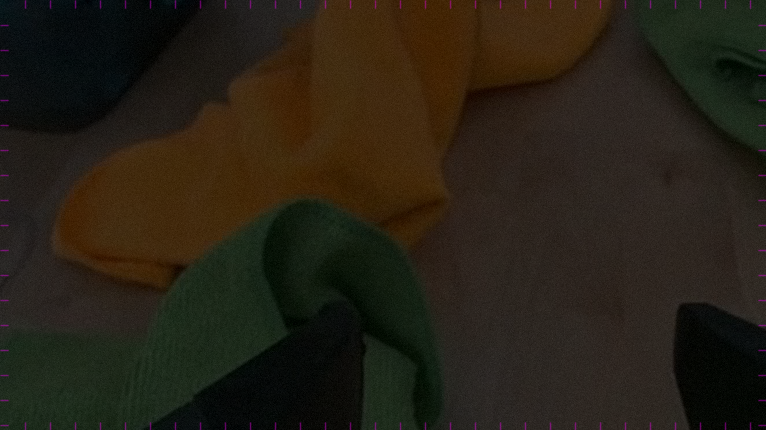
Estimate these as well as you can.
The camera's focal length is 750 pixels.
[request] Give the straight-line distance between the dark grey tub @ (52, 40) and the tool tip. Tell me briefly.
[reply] 34 cm in a straight line.
